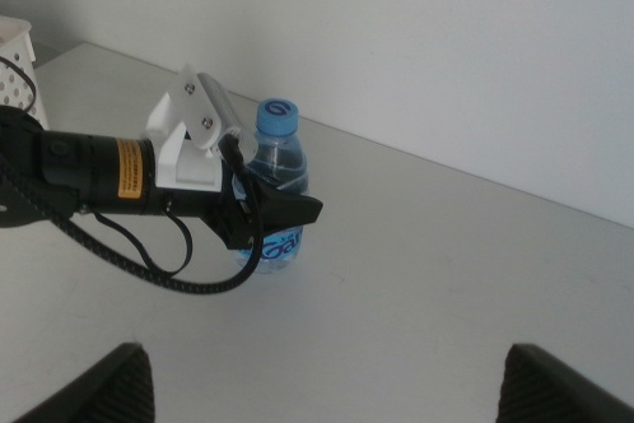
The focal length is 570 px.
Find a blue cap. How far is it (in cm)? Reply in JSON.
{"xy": [278, 111], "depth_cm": 45.6}
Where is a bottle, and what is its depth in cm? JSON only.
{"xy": [278, 164], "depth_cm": 46.0}
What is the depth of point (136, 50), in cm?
82.3
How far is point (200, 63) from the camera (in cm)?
77.1
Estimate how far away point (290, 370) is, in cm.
47.4
